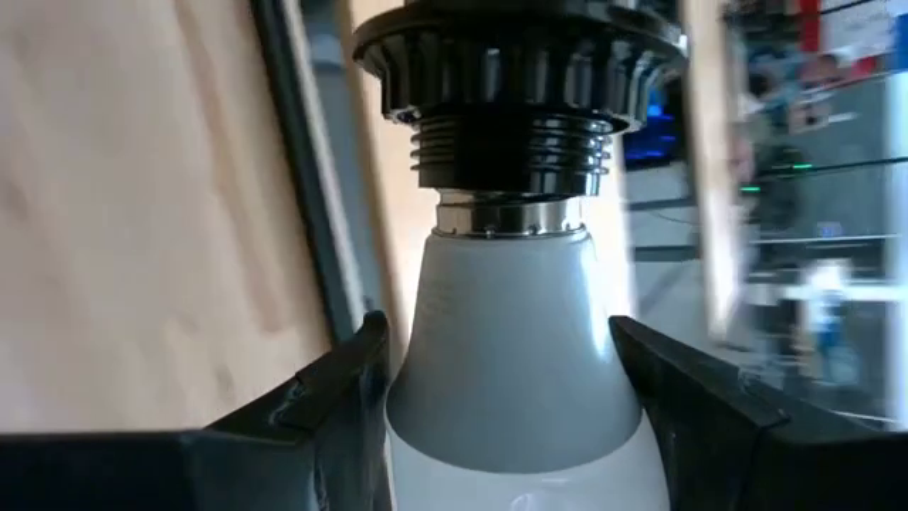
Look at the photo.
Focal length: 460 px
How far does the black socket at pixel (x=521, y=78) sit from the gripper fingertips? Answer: 6.0 centimeters
